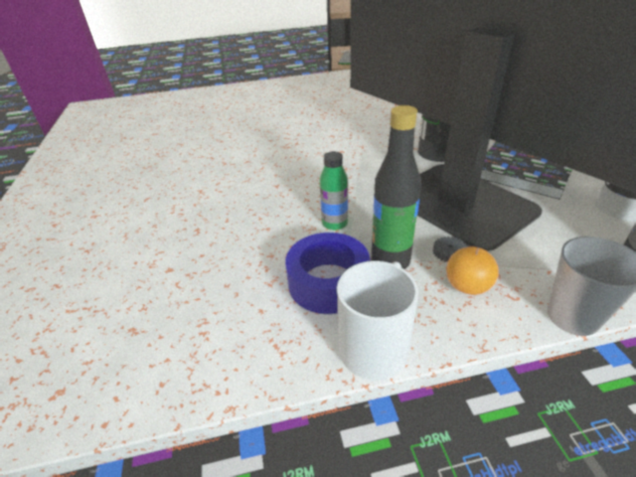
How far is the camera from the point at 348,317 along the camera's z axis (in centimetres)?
41.2

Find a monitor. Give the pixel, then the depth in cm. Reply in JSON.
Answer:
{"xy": [505, 94], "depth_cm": 56.1}

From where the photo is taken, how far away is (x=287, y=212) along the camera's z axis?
28.46 inches

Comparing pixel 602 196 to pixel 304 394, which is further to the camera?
pixel 602 196

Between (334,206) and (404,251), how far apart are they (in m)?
0.141

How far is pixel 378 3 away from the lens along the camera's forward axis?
667 millimetres

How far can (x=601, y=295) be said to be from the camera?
1.426 feet

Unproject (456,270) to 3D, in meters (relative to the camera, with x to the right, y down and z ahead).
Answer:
(0.181, 0.042, 0.526)

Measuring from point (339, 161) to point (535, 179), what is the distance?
377 millimetres

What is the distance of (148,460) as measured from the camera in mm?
990

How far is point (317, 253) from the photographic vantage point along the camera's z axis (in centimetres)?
59.3

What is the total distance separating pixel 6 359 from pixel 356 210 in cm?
54.2

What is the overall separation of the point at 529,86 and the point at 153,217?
0.630 meters

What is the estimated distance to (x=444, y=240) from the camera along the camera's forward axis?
61.9cm

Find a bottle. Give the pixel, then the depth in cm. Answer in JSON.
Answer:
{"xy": [334, 192], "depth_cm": 62.8}

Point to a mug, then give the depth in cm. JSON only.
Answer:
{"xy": [375, 337], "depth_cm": 41.0}

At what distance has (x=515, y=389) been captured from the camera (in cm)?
108.7

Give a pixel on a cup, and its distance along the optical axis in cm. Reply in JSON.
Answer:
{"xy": [584, 295], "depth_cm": 44.7}

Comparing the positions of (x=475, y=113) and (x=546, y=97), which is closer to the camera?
(x=546, y=97)

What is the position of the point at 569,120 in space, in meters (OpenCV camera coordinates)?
(0.317, -0.148, 0.509)

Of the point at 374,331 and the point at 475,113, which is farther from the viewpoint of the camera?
the point at 475,113
